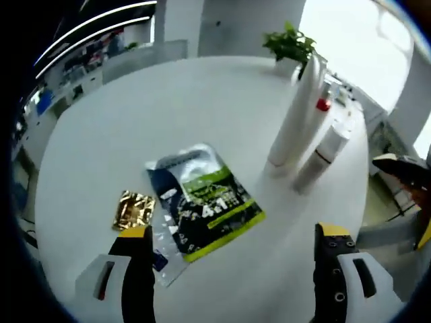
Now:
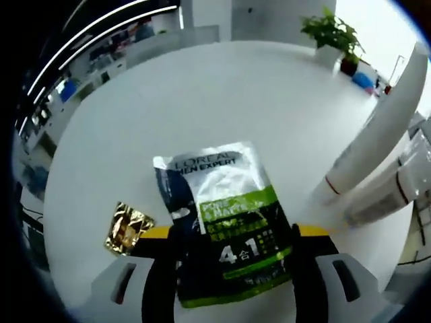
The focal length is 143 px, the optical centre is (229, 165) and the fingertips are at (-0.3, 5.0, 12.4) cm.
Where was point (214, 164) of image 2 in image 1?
[186, 159]
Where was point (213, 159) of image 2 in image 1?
[185, 156]
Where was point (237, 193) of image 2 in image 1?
[205, 174]
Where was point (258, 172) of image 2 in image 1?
[216, 160]
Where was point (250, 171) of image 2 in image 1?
[211, 160]
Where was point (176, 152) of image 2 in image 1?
[159, 154]
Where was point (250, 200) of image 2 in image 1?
[214, 177]
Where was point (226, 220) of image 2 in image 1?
[201, 189]
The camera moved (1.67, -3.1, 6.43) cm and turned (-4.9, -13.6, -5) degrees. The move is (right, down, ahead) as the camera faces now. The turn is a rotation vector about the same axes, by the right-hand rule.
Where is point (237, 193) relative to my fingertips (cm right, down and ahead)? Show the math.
Match in image 1: (205, 174)
Lens distortion: small
Without the rotation = (205, 174) rotated by (4.9, 13.6, 5) degrees = (239, 161)
Parallax in y = 161 − 193 = -32 px
Pixels from centre = 161 − 165 = -4 px
Depth = (focal length × move down − pixels from centre × move ahead) / parallax = (143 × (-3.1) − (-4) × 6.43) / (-32) = (-443.3 − (-25.72)) / (-32) = -417.58 / (-32) = 13.0 cm
Right of the camera = (x − centre x) × depth / focal length = (237 − 229) × 13.0 / 143 = 0.7 cm
Down from the camera = (y − centre y) × depth / focal length = (193 − 165) × 13.0 / 143 = 2.5 cm
From the fingertips = (right, down, depth) − fingertips = (0.7, 2.5, 13.0) − (-0.3, 5.0, 12.4) = (1.0, -2.5, 0.6) cm
Between the fingers? no
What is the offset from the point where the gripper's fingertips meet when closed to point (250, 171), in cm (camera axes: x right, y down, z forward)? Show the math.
Match in image 1: (211, 160)
Lens distortion: small
Without the rotation = (211, 160) rotated by (4.9, 13.6, 5) degrees = (246, 148)
Parallax in y = 148 − 171 = -23 px
Pixels from centre = 148 − 165 = -17 px
Depth = (focal length × move down − pixels from centre × move ahead) / parallax = (143 × (-3.1) − (-17) × 6.43) / (-23) = (-443.3 − (-109.31)) / (-23) = -333.99 / (-23) = 14.5 cm
Right of the camera = (x − centre x) × depth / focal length = (250 − 229) × 14.5 / 143 = 2.1 cm
Down from the camera = (y − centre y) × depth / focal length = (171 − 165) × 14.5 / 143 = 0.6 cm
From the fingertips = (right, down, depth) − fingertips = (2.1, 0.6, 14.5) − (-0.3, 5.0, 12.4) = (2.4, -4.4, 2.1) cm
Between the fingers? no
